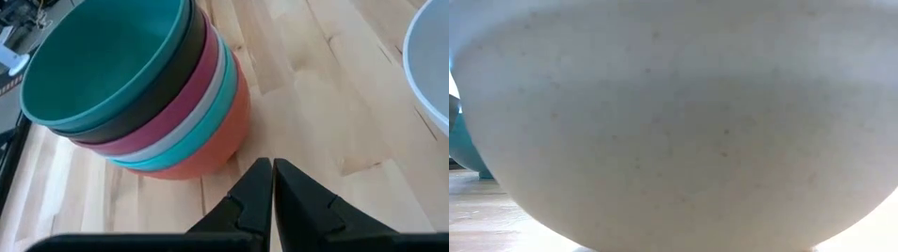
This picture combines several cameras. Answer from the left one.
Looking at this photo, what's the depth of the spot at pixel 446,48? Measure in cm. 20.6 cm
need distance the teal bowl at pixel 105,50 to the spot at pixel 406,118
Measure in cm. 27.6 cm
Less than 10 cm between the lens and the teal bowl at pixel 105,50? no
